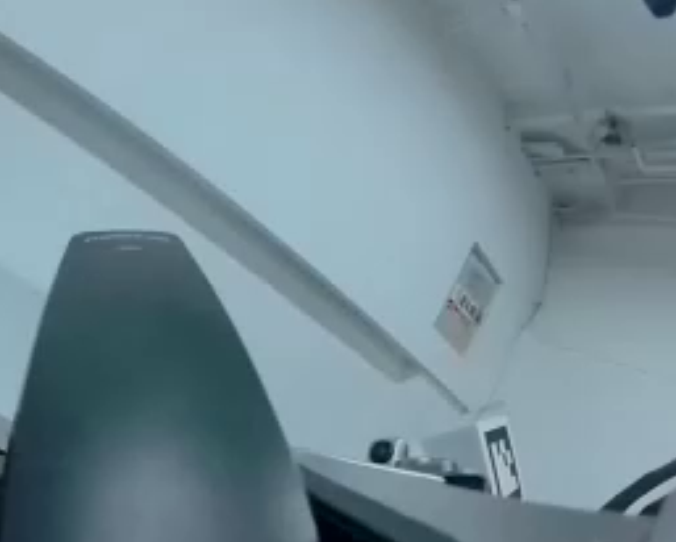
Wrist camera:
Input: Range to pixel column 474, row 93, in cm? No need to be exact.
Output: 226
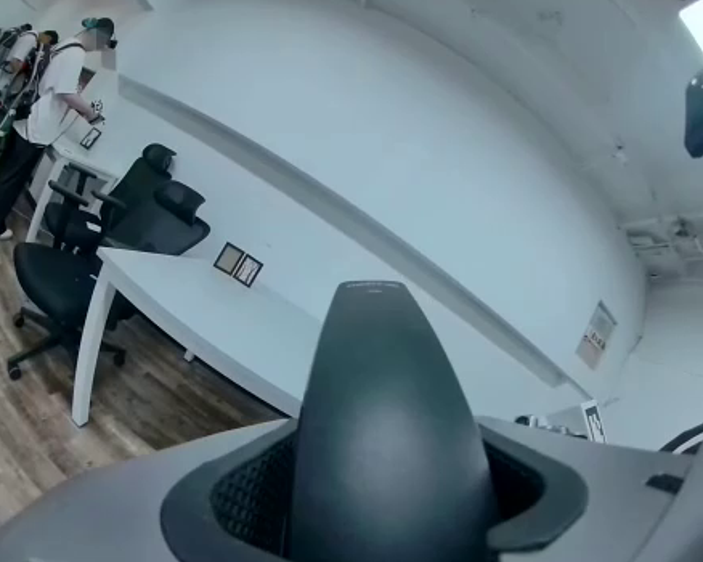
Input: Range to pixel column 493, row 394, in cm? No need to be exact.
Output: 150
